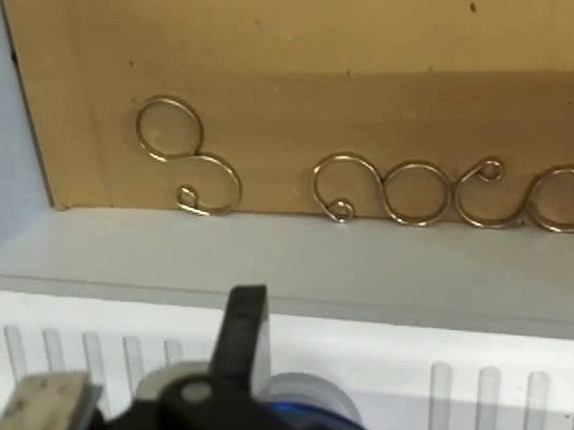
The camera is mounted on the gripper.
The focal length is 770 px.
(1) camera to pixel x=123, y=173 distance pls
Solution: 16.4 inches.
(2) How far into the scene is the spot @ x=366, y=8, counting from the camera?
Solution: 13.7 inches.
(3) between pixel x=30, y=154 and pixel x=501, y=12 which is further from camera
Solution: Pixel x=30, y=154.
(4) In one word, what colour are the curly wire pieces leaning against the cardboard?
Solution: Gold
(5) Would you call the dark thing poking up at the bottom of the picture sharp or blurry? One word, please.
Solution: Blurry
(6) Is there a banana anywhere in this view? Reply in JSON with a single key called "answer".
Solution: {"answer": "no"}
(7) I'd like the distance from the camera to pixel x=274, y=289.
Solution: 13.0 inches.
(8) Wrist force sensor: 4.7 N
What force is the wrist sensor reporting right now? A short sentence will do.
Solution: The wrist force sensor is reading 4.7 N.
